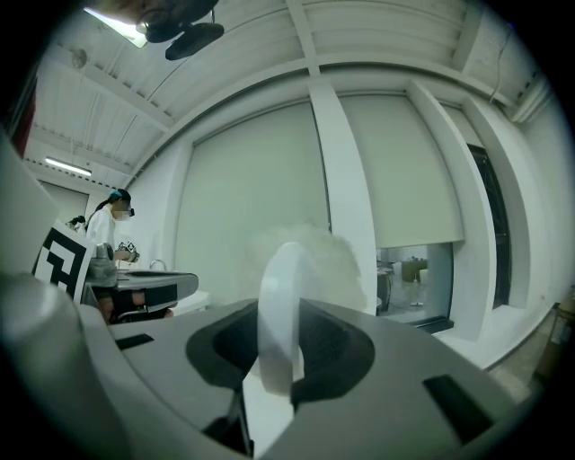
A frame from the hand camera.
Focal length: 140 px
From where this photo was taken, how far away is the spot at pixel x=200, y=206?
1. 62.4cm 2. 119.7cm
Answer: 2
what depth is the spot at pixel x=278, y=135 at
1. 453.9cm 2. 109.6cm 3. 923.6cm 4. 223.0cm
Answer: 2
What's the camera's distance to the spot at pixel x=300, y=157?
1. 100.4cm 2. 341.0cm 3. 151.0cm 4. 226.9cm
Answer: 1
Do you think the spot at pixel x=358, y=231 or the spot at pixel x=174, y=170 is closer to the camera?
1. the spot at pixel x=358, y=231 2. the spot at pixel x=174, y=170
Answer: 1
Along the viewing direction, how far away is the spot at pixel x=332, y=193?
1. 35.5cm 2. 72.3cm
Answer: 2
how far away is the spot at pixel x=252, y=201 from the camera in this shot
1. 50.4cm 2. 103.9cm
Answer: 2
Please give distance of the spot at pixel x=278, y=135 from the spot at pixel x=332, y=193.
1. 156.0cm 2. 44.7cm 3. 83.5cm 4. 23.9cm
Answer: 3
